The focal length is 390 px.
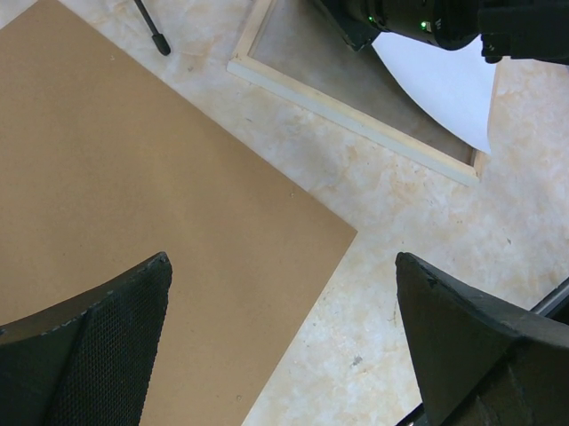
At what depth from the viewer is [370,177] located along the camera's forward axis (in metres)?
0.454

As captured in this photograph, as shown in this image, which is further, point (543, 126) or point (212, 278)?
point (543, 126)

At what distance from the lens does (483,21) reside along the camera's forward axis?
209 mm

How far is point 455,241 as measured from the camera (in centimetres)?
46.9

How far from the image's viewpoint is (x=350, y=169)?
1.471ft

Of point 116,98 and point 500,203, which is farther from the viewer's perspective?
point 500,203

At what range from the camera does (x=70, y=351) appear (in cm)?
7.6

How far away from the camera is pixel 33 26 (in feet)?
1.243

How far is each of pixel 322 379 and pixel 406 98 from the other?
0.356 m

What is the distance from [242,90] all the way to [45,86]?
0.640 ft

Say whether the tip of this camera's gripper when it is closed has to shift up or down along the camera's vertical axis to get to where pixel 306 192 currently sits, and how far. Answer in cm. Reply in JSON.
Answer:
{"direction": "up", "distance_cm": 4.2}

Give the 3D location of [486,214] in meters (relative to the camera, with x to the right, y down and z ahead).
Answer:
(0.260, 0.002, 0.493)

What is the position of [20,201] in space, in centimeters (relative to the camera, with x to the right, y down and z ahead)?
(-23.8, -1.0, 34.2)

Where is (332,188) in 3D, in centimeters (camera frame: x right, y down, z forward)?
(5.4, -2.8, 43.6)

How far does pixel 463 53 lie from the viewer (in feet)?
1.696

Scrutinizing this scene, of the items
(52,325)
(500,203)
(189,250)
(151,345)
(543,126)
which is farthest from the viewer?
(543,126)

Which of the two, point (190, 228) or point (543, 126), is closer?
point (190, 228)

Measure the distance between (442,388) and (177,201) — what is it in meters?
0.320

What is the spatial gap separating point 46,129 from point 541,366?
16.32 inches

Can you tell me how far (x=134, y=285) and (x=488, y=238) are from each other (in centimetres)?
48.1

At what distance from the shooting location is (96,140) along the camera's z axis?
0.372 m

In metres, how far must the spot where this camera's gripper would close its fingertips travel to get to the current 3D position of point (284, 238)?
0.257

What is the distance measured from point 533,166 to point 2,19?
0.660 m

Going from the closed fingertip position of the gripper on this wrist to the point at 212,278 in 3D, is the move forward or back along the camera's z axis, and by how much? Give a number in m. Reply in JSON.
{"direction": "forward", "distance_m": 0.226}

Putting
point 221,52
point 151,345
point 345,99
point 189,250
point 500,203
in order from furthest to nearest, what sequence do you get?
point 500,203 > point 345,99 > point 221,52 > point 189,250 > point 151,345

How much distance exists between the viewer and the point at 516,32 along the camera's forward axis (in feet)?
0.665

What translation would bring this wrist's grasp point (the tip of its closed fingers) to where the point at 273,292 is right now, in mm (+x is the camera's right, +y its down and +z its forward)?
(-11, 61, 240)
